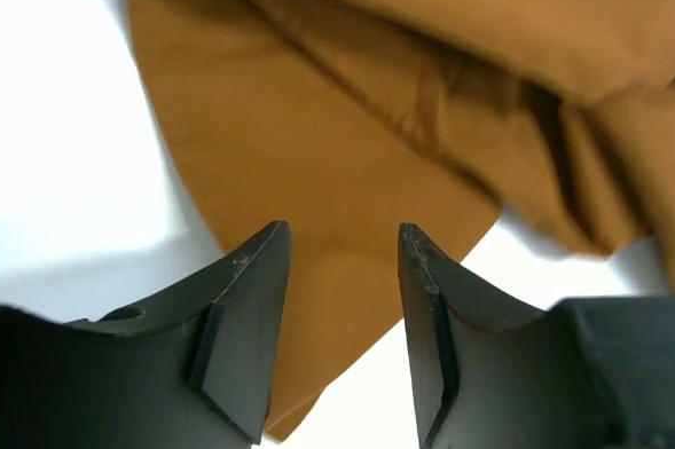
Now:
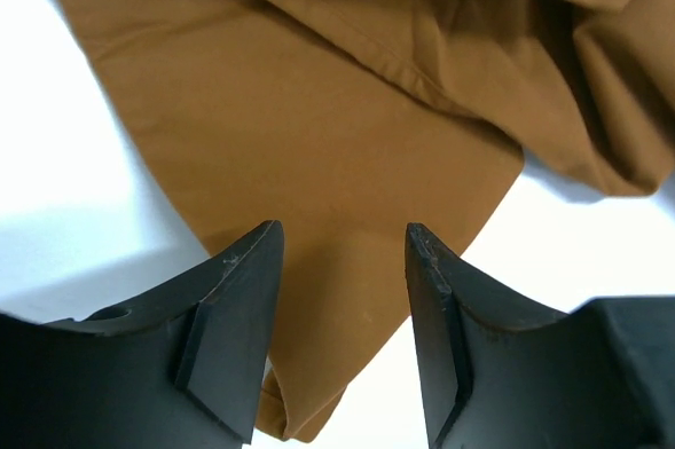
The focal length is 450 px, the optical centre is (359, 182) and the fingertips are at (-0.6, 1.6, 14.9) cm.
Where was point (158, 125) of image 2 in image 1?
[192, 138]
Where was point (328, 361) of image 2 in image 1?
[311, 364]
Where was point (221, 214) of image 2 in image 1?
[242, 223]
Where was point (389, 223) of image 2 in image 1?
[379, 248]
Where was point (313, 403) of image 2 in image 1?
[291, 401]
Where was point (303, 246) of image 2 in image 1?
[309, 259]
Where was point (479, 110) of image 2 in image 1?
[468, 160]
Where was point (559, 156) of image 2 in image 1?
[532, 210]
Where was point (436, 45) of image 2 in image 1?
[437, 101]
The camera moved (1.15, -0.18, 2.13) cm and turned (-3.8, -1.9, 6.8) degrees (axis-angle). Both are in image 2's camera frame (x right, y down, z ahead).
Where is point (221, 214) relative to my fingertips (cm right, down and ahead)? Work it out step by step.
Same point in image 1: (242, 223)
Lens distortion: small
Without the rotation = (242, 223) rotated by (3.8, 1.9, -6.8) degrees = (262, 205)
Disparity in x = 262 - 221 = 41 px
Pixels from centre = 262 - 359 = -97 px
Depth = (focal length * move right - pixels from centre * move ahead) / disparity = (450 * 1.15 - (-97) * 2.13) / 41 = (517.5 - (-206.61)) / 41 = 724.11 / 41 = 17.7 cm
Right of the camera = (x - centre x) * depth / focal length = (221 - 359) * 17.7 / 450 = -5.4 cm
Down from the camera = (y - centre y) * depth / focal length = (214 - 182) * 17.7 / 450 = 1.3 cm
From the fingertips = (right, down, depth) - fingertips = (-5.4, 1.3, 17.7) - (-0.6, 1.6, 14.9) = (-4.8, -0.3, 2.8) cm
Between the fingers? no
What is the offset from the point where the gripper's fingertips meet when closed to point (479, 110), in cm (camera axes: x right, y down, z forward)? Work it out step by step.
Same point in image 1: (468, 160)
Lens distortion: small
Without the rotation = (468, 160) rotated by (3.8, 1.9, -6.8) degrees = (479, 116)
Disparity in y = 116 - 110 = 6 px, too small to triangulate
Depth: about 21.9 cm
Right of the camera = (x - centre x) * depth / focal length = (479 - 359) * 21.9 / 450 = 5.8 cm
Down from the camera = (y - centre y) * depth / focal length = (110 - 182) * 21.9 / 450 = -3.5 cm
From the fingertips = (right, down, depth) - fingertips = (5.8, -3.5, 21.9) - (-0.6, 1.6, 14.9) = (6.4, -5.1, 7.0) cm
Between the fingers? no
